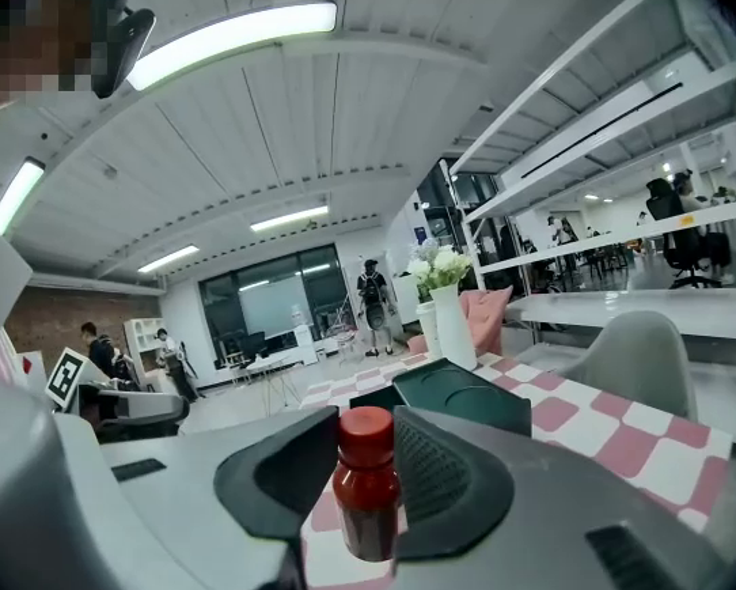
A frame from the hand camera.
Depth of the surface at (239, 254) from the viewer? Reply in plain English.

In camera coordinates, the surface at (239, 254) has a depth of 4.31 m.

What's the camera depth reading for the surface at (220, 261)? Reply in plain English.

Seen from the camera, the surface at (220, 261) lies at a depth of 4.22 m.

What's the distance between the surface at (220, 261) and the surface at (545, 360)? Reply in plain English.

The estimated distance from the surface at (545, 360) to the surface at (220, 261) is 5.87 m.

Which is nearer to the camera, would you say: the surface at (545, 360) or the surface at (402, 286)? Reply in plain English.

In the comparison between the surface at (545, 360) and the surface at (402, 286), the closer to the camera is the surface at (545, 360).

I want to know how far the surface at (215, 154) is from the camera. Reply in plain English.

In this image, the depth of the surface at (215, 154) is roughly 1.65 m.

